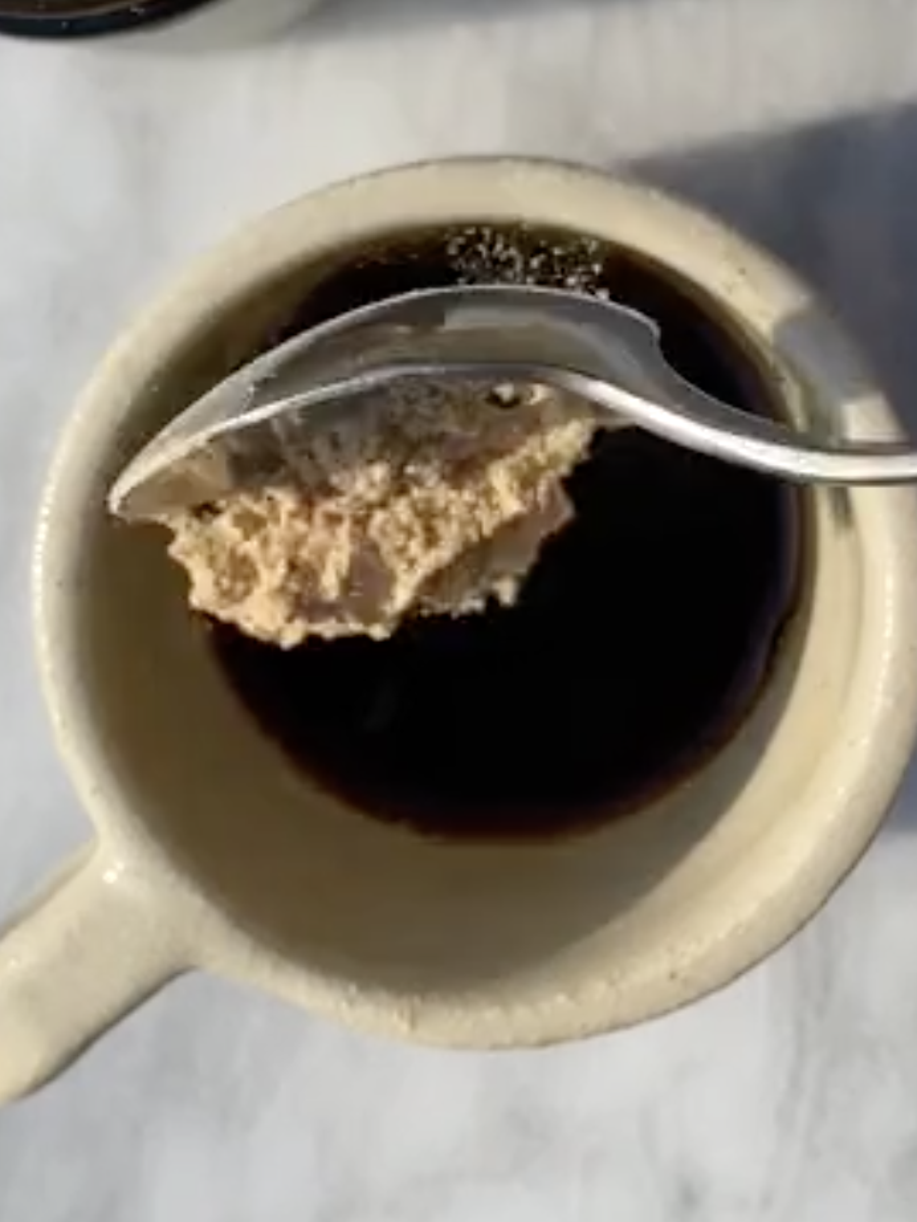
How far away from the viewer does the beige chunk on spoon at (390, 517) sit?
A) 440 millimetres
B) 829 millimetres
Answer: A) 440 millimetres
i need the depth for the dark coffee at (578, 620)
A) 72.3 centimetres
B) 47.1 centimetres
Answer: B) 47.1 centimetres
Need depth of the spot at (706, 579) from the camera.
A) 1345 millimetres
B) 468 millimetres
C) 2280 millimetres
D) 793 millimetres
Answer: B) 468 millimetres
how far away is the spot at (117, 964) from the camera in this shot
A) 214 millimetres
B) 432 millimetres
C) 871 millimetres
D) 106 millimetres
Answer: B) 432 millimetres
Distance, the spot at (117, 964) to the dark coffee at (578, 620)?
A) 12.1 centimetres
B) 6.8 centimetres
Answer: B) 6.8 centimetres
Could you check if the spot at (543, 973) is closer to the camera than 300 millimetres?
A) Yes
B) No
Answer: B) No
